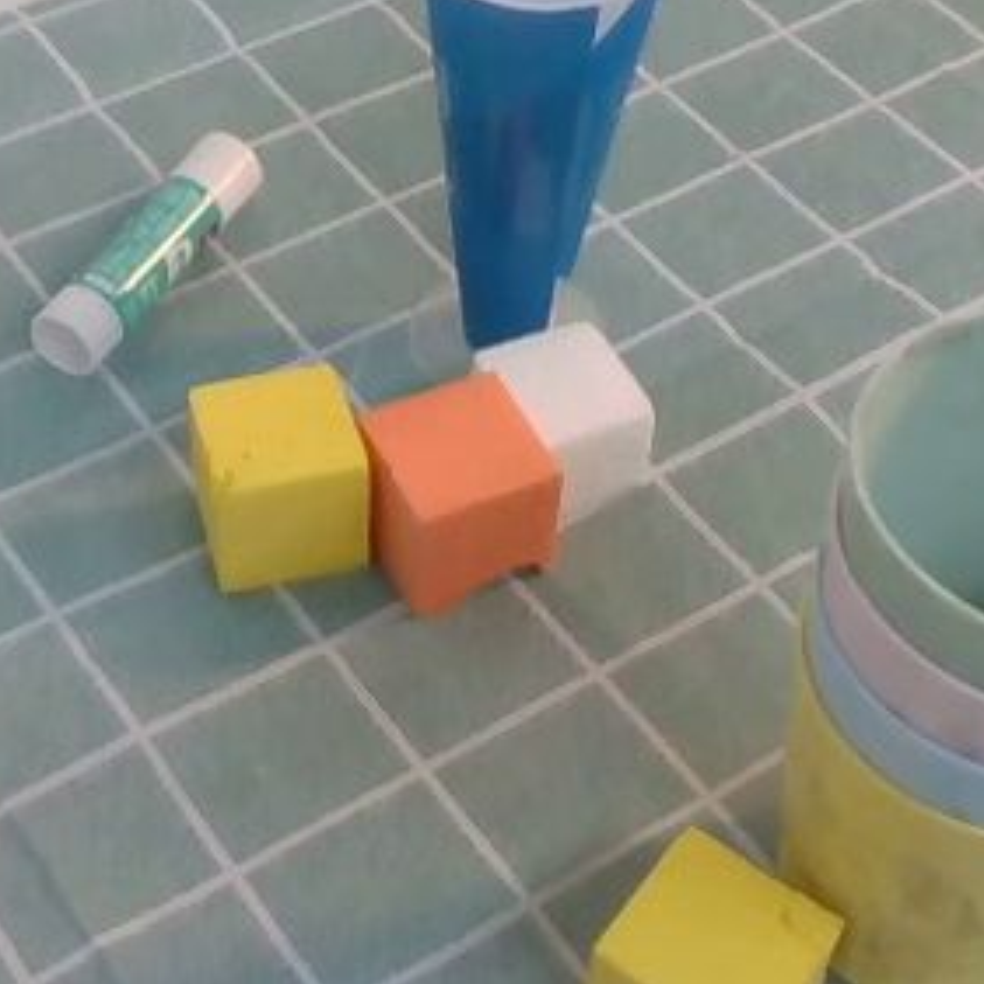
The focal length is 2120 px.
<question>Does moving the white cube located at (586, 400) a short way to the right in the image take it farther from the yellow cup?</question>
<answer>no</answer>
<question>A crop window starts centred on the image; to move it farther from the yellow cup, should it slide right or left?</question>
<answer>left</answer>
